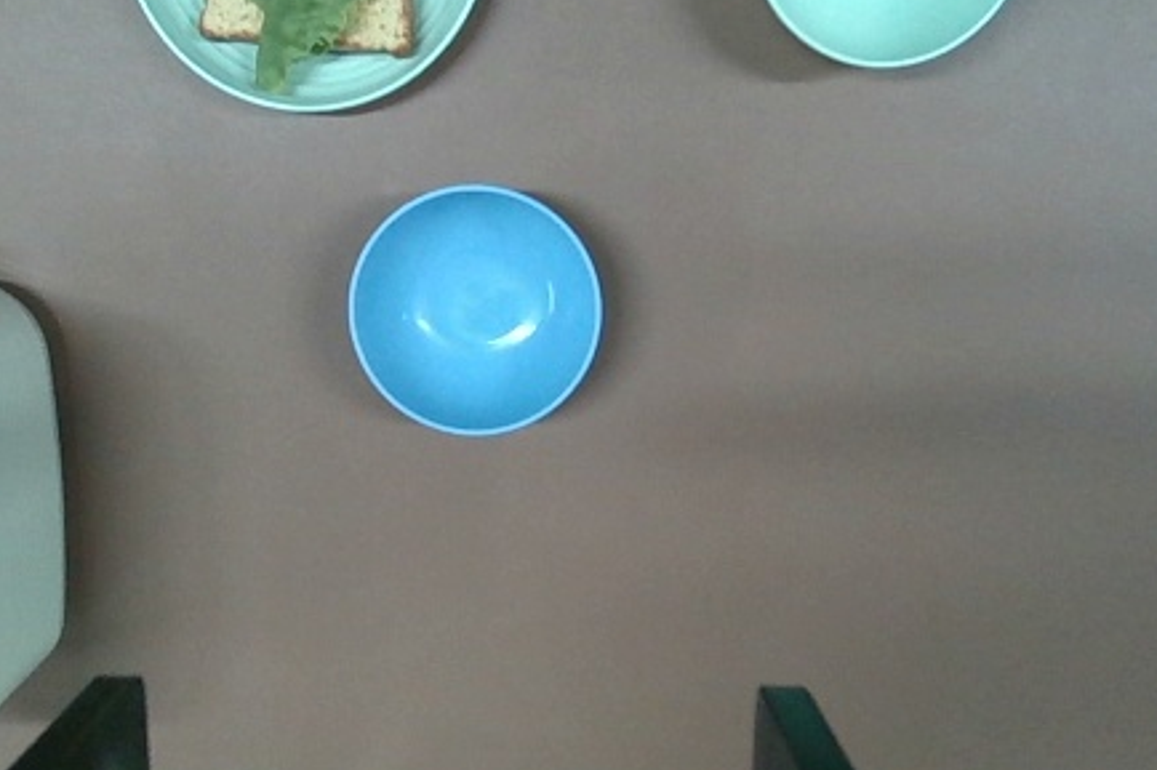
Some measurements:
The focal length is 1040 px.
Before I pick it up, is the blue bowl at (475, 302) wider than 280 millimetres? No.
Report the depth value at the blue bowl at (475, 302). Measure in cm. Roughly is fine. 60
